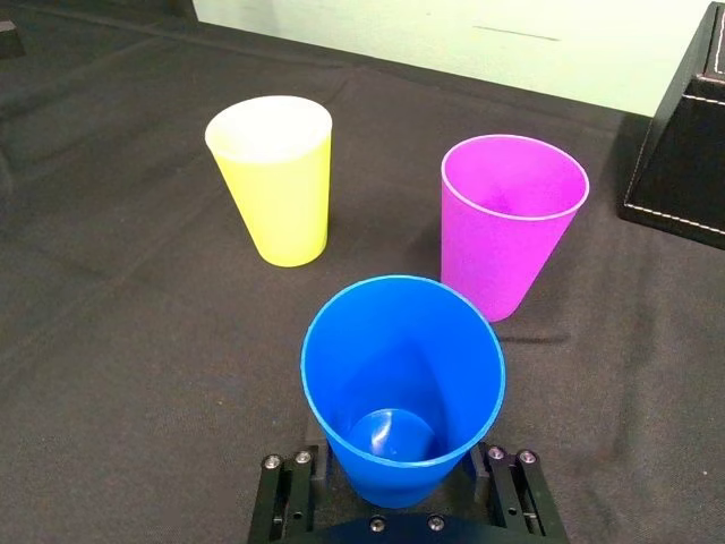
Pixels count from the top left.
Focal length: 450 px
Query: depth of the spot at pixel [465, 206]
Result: Close to 18.4 cm.
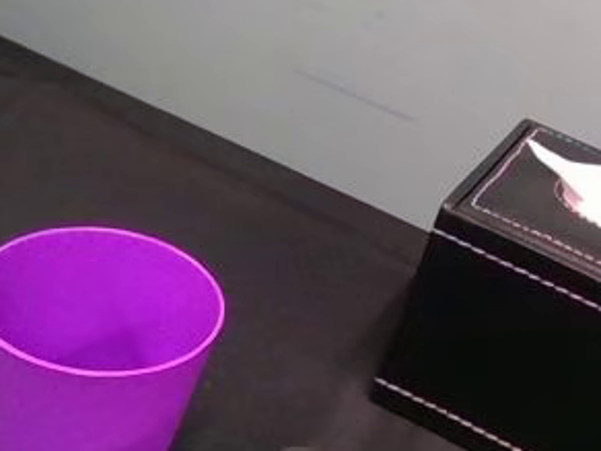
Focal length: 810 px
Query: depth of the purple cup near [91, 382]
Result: Close to 19.9 cm.
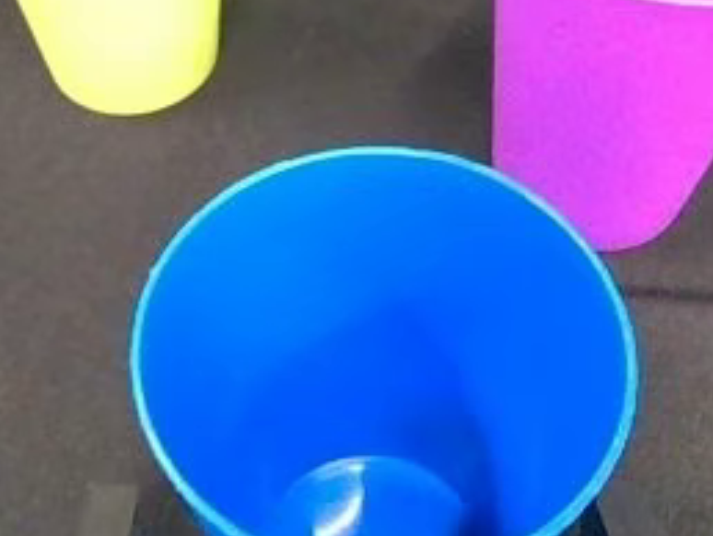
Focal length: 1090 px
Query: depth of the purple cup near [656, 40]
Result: Close to 18.4 cm.
